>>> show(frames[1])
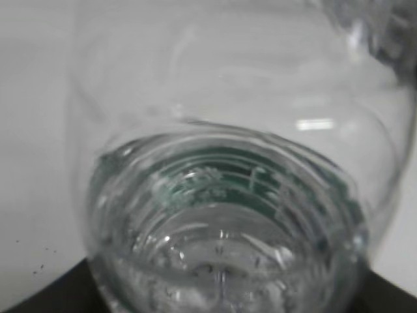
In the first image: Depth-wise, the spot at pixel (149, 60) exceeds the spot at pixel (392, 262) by 13.1 cm.
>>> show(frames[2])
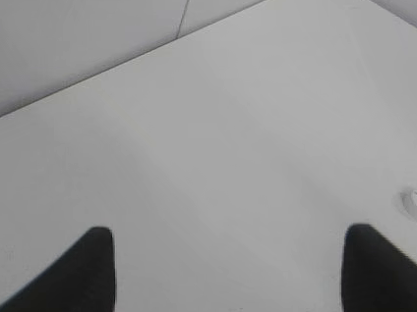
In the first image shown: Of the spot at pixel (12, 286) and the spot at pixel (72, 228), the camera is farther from the spot at pixel (72, 228).
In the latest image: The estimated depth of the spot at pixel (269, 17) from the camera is 65.2 cm.
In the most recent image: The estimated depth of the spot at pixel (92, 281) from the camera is 10.3 cm.
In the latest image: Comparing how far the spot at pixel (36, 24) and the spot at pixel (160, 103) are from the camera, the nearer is the spot at pixel (36, 24).
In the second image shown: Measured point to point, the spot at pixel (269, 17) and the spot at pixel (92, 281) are 60.0 cm apart.
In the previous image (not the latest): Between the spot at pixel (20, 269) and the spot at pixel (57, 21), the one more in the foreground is the spot at pixel (20, 269).
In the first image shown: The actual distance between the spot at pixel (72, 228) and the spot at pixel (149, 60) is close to 19.7 cm.
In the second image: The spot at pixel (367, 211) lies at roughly 44.7 cm from the camera.
